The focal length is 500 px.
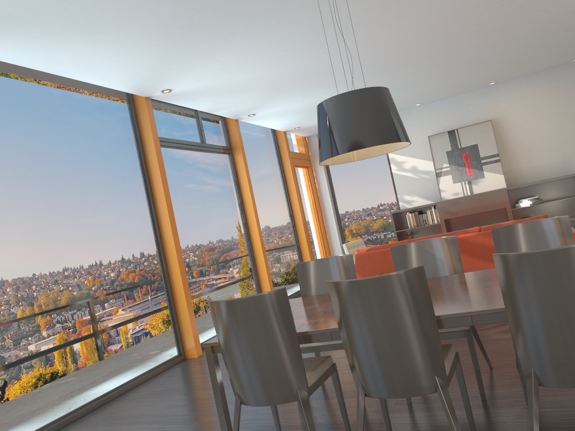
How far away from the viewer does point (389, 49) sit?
6.10 m

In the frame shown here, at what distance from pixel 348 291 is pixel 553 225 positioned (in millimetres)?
1813

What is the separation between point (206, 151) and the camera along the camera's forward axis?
7.31 metres

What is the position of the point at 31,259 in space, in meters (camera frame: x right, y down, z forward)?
(-2.22, 0.42, 4.32)

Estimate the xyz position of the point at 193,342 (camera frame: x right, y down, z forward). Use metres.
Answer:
(-1.10, 1.53, 5.83)

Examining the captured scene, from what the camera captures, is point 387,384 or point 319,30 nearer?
point 387,384

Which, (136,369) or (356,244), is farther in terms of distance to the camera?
(356,244)

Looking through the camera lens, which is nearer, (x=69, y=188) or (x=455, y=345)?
(x=455, y=345)

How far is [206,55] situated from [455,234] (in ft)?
10.7

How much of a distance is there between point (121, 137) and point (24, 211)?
164 centimetres

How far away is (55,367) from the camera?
4.31m

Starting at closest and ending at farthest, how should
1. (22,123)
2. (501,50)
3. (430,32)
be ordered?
(22,123), (430,32), (501,50)

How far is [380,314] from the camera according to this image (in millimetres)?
2231

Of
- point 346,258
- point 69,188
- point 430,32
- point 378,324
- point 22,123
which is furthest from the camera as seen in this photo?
point 430,32

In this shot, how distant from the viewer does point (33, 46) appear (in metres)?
4.08

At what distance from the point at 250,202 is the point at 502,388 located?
534 cm

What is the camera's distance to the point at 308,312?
3.12m

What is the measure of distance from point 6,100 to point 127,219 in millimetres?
1693

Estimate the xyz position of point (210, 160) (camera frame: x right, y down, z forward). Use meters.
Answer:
(-1.14, -0.75, 7.41)

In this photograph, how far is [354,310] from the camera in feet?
7.51

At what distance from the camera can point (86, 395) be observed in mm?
4539

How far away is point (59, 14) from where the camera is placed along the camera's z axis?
3667 millimetres

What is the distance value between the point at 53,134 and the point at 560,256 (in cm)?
449
